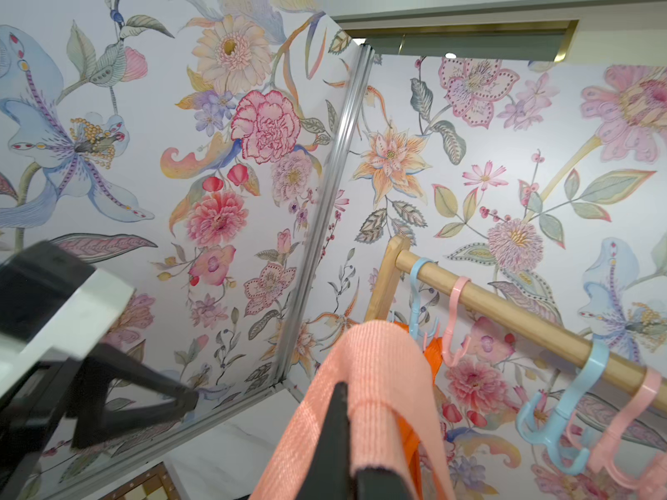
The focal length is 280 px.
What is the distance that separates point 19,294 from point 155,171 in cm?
44.0

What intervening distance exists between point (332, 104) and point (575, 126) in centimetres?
51.1

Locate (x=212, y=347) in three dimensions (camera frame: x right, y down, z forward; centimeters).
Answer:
(-30.0, 22.5, 72.7)

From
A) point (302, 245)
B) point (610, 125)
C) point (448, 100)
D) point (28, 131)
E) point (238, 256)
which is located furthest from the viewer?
point (302, 245)

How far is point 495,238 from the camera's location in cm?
54.4

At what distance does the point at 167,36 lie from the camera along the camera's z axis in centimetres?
43.5

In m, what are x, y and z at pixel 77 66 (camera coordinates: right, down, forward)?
(-0.341, -0.229, 0.388)

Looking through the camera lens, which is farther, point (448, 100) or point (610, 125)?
point (448, 100)

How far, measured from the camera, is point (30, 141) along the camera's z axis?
0.388m

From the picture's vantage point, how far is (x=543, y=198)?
1.602ft

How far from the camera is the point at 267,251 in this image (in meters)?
0.733

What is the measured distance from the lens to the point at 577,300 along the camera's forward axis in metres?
0.464

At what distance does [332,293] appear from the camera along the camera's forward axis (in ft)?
2.684

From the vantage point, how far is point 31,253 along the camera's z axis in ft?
0.429

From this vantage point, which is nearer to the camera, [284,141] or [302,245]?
[284,141]

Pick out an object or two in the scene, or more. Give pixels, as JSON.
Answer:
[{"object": "peach strap", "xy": [375, 359]}]

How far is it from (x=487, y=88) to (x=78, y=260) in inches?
26.33

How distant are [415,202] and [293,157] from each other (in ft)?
1.022
